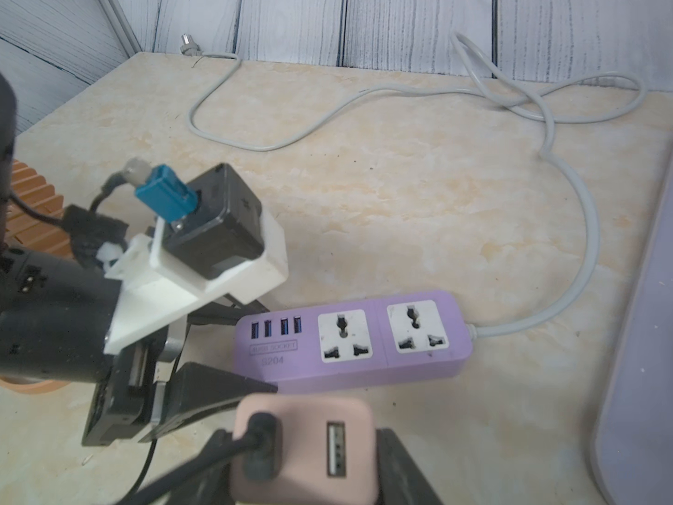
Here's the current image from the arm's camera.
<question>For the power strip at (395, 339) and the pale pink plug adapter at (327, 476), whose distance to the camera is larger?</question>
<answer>power strip</answer>
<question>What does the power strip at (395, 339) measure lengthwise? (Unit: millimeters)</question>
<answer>149</answer>
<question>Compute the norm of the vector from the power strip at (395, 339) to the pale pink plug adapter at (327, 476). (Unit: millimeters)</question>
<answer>126</answer>
